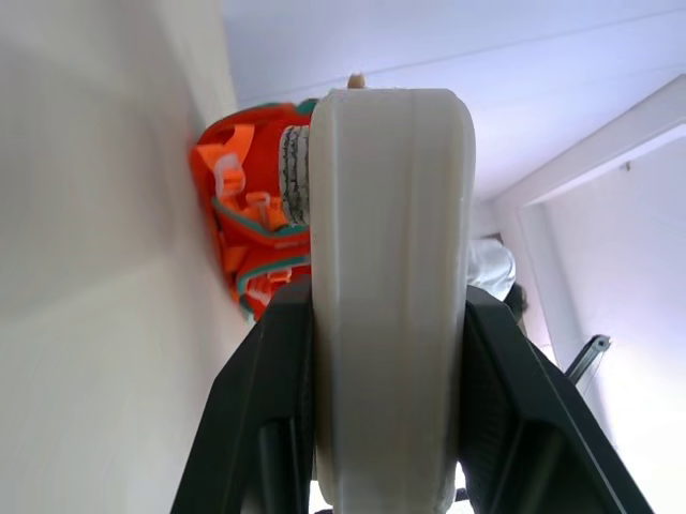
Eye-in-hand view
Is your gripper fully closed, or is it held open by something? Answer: It is held partly open around an object between its fingers.
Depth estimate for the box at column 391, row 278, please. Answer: 0.067 metres
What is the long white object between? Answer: It is between the two black fingers of my gripper.
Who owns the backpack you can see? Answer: I can't tell who owns it from this photo.
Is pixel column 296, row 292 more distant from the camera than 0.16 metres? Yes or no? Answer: No
